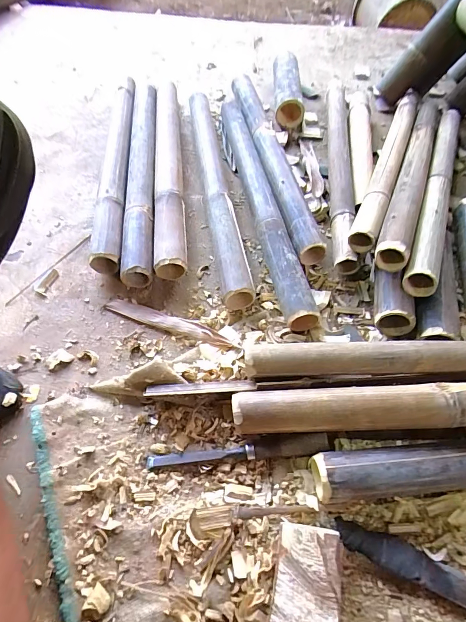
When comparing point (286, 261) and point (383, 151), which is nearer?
point (286, 261)

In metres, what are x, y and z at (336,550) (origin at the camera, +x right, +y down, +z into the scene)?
(0.112, 0.259, 0.376)

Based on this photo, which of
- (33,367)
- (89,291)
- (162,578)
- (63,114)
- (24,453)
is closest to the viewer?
(162,578)

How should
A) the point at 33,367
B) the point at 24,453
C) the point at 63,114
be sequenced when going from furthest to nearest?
1. the point at 63,114
2. the point at 33,367
3. the point at 24,453

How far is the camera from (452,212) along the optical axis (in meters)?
0.689

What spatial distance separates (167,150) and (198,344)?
0.469 meters

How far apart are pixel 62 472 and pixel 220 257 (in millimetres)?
394

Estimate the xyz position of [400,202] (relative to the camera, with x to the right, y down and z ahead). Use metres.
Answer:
(0.287, -0.185, 0.593)

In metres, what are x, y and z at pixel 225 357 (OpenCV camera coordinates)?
(-0.011, 0.071, 0.535)

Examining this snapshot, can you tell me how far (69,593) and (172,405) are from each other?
0.767 ft

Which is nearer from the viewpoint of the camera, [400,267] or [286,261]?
[400,267]

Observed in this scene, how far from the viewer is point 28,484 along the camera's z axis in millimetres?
457

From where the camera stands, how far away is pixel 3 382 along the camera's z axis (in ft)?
1.676

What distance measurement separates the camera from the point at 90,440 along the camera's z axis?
0.485m

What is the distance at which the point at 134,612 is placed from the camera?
1.271ft

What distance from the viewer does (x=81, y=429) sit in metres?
0.491

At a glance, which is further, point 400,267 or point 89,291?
point 89,291

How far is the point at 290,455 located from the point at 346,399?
0.104m

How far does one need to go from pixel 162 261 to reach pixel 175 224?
9.6 centimetres

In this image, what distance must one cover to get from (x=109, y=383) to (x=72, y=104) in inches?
32.29

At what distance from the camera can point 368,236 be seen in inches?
22.32

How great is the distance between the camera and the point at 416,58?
2.785 feet

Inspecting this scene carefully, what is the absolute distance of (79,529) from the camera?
427 millimetres
